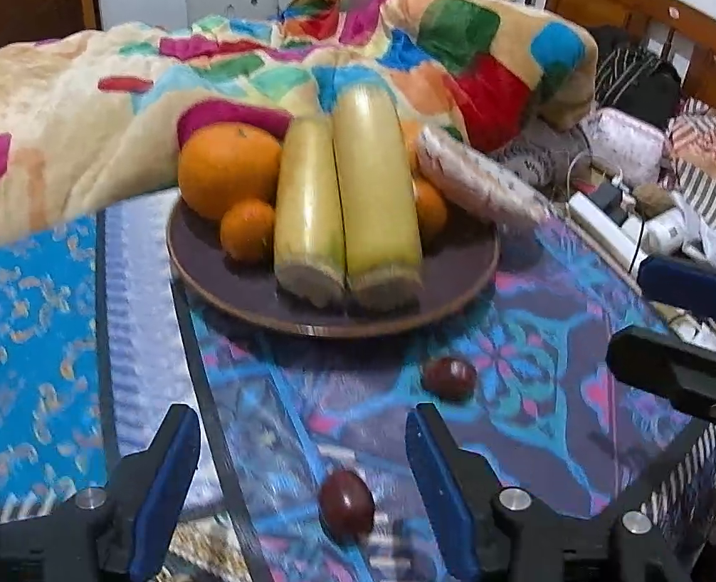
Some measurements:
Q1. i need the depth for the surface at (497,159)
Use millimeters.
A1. around 663 mm

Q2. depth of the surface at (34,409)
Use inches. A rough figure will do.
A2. around 6 in

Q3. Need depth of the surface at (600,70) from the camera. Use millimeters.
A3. around 966 mm

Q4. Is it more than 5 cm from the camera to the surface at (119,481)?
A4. yes

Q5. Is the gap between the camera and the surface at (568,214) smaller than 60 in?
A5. yes

